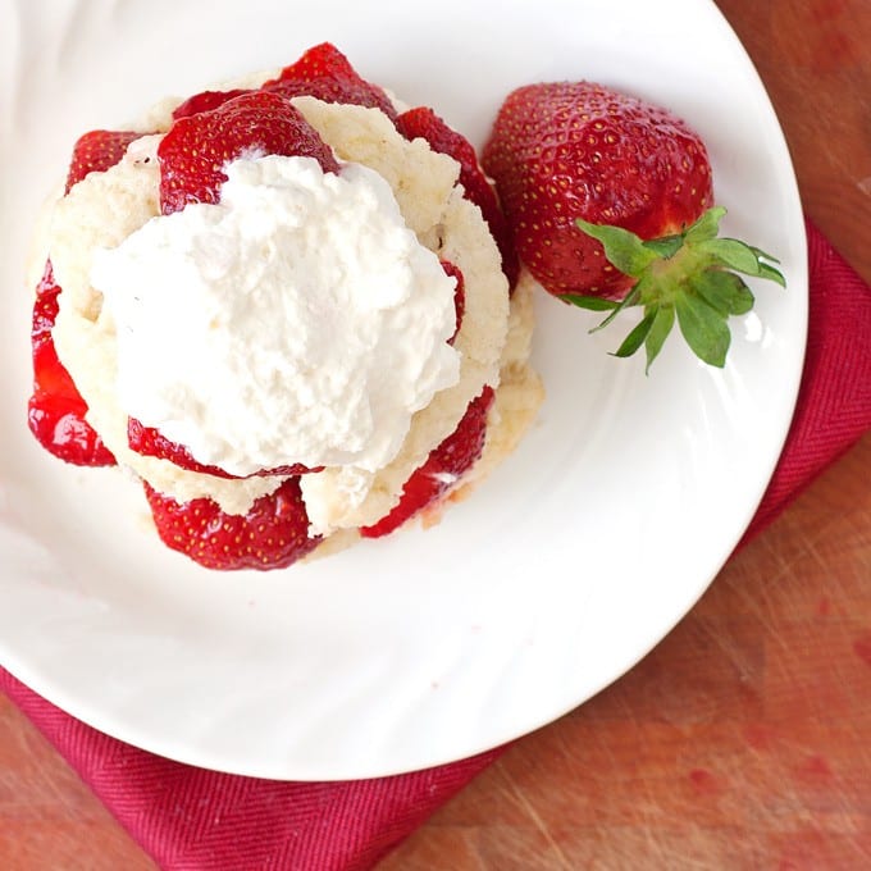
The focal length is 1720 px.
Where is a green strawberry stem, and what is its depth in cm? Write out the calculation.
Pixel: (679, 286)
Edges: (566, 293), (784, 286)
Size in pixels = sqrt((784 - 566)^2 + (293 - 286)^2) = 218 px
True size: about 3.7 cm
Depth = focal length * true size / size in pixels = 1720 * 3.7 / 218 = 29.2 cm
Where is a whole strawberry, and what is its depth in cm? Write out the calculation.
Pixel: (619, 213)
Edges: (509, 95), (729, 341)
Size in pixels = sqrt((729 - 509)^2 + (341 - 95)^2) = 330 px
True size: about 5.7 cm
Depth = focal length * true size / size in pixels = 1720 * 5.7 / 330 = 29.7 cm
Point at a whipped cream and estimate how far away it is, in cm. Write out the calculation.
Pixel: (281, 319)
Edges: (109, 311), (455, 324)
Size in pixels = sqrt((455 - 109)^2 + (324 - 311)^2) = 346 px
True size: about 5.3 cm
Depth = focal length * true size / size in pixels = 1720 * 5.3 / 346 = 26.3 cm
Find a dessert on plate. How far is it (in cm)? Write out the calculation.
Pixel: (282, 317)
Edges: (36, 259), (532, 370)
Size in pixels = sqrt((532 - 36)^2 + (370 - 259)^2) = 508 px
True size: about 8.2 cm
Depth = focal length * true size / size in pixels = 1720 * 8.2 / 508 = 27.8 cm
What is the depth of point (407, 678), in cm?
33.1
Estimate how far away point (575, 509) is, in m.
0.336
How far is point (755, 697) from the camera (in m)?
0.344
